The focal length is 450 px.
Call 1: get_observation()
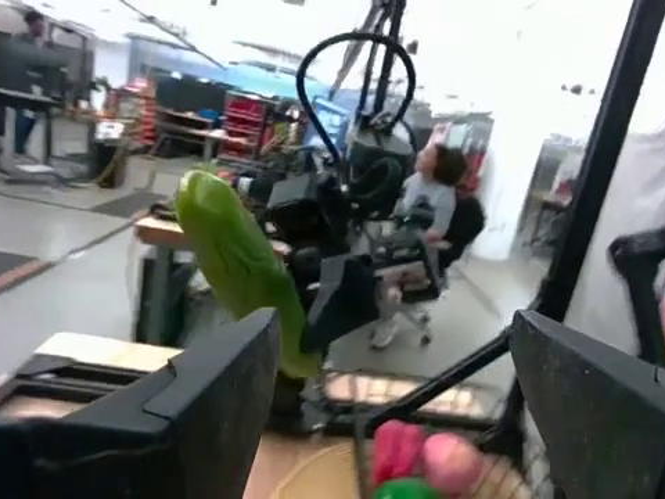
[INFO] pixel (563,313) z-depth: 0.62 m
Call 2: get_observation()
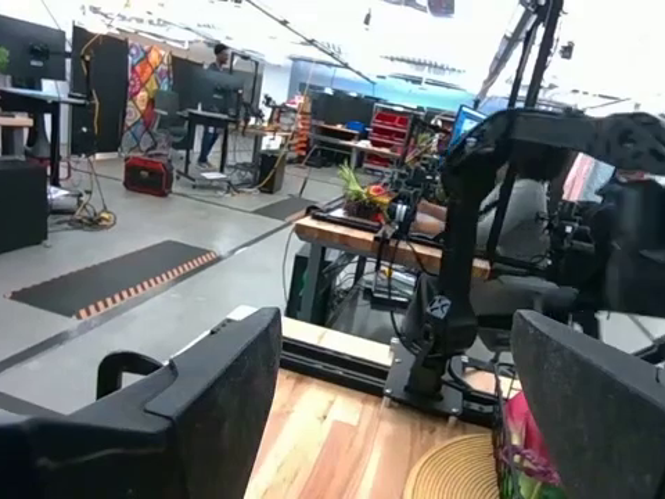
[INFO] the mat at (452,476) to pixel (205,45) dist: 5.91 m
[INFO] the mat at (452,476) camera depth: 0.57 m
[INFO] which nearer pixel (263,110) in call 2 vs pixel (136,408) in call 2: pixel (136,408) in call 2
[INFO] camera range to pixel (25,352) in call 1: 2.21 m
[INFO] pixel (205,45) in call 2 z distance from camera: 5.52 m
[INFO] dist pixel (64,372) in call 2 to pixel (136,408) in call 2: 2.34 m
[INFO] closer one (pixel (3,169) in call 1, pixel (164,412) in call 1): pixel (164,412) in call 1
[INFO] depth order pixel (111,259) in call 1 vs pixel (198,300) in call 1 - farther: pixel (111,259) in call 1
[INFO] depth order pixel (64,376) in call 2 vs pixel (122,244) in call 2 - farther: pixel (122,244) in call 2
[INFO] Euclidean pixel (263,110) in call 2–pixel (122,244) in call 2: 2.82 m
